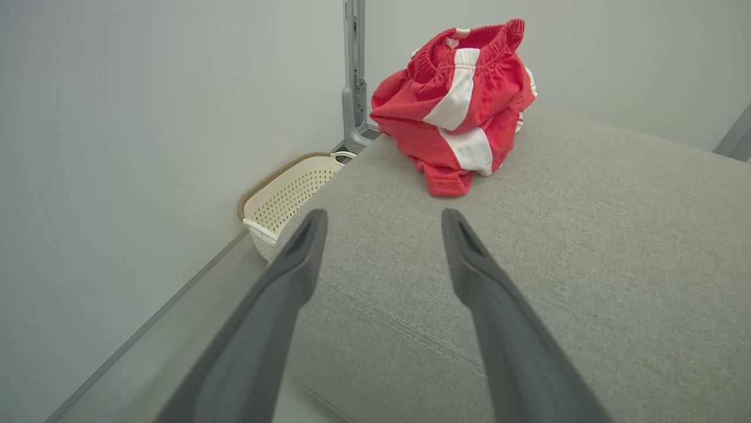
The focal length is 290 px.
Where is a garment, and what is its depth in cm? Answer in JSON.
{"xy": [457, 111], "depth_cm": 26.0}
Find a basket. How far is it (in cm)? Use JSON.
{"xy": [287, 193], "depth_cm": 71.6}
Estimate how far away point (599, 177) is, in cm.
32.6
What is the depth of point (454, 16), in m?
0.749
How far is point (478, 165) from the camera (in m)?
0.296
